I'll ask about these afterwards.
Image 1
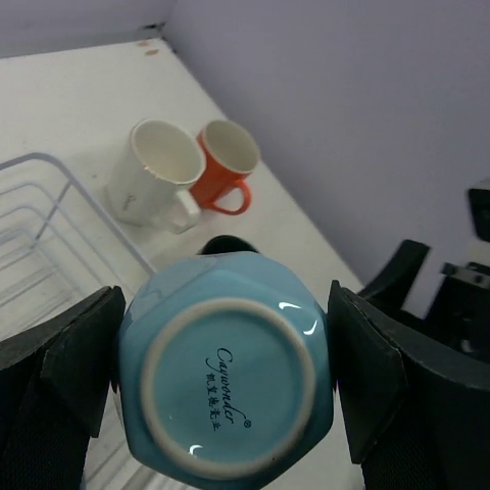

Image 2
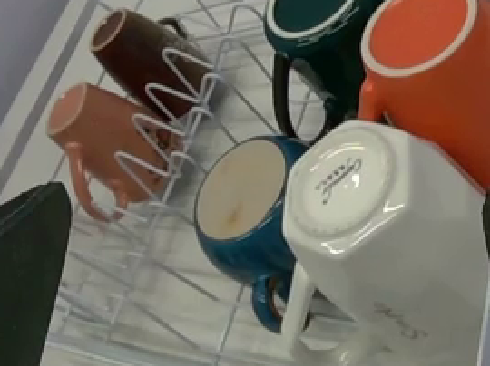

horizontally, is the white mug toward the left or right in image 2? right
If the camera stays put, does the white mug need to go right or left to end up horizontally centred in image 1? right
